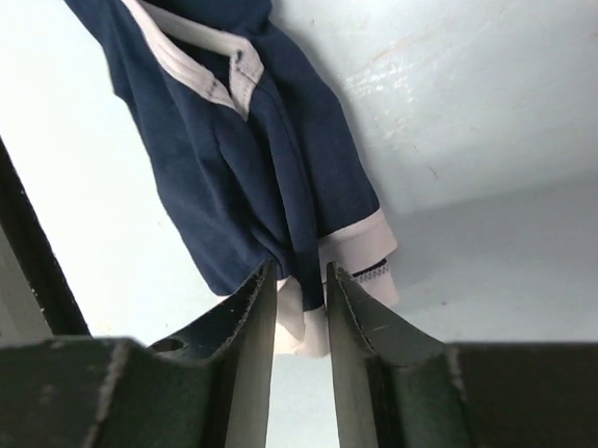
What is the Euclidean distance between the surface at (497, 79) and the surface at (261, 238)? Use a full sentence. From the surface at (497, 79) to the surface at (261, 238) it is 97 mm.
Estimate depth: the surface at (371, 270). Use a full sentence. The surface at (371, 270) appears at a camera distance of 157 mm.
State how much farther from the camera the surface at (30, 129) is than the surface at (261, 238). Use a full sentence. The depth offset of the surface at (30, 129) relative to the surface at (261, 238) is 78 mm.
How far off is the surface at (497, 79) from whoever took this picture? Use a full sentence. The distance between the lens and the surface at (497, 79) is 133 mm.
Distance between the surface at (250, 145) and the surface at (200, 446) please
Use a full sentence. The direct distance between the surface at (250, 145) and the surface at (200, 446) works out to 107 mm.
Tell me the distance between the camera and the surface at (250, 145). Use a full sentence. The surface at (250, 145) appears at a camera distance of 145 mm.
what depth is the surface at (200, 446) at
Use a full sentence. By my estimate, the surface at (200, 446) is 55 mm from the camera.
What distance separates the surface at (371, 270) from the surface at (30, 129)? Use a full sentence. The Euclidean distance from the surface at (371, 270) to the surface at (30, 129) measures 206 mm.
